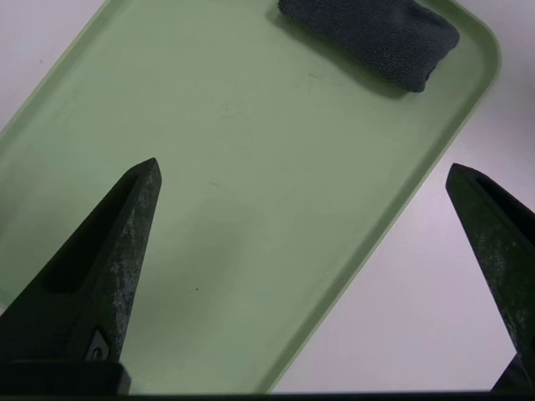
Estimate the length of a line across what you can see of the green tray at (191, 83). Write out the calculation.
True size ≈ 27.6 cm
Edge pixels: (74, 40), (368, 256)
Size in pixels = sqrt((368 - 74)^2 + (256 - 40)^2) = 365 px
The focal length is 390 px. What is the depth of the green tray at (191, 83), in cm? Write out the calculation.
Distance from the camera = focal length * true size / size in pixels = 390 * 27.6 / 365 = 29.5 cm
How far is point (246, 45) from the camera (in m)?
0.297
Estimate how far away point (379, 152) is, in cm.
29.7
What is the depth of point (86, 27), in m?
0.289
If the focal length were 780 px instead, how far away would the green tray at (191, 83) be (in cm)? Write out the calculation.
Distance from the camera = focal length * true size / size in pixels = 780 * 27.6 / 365 = 59.0 cm
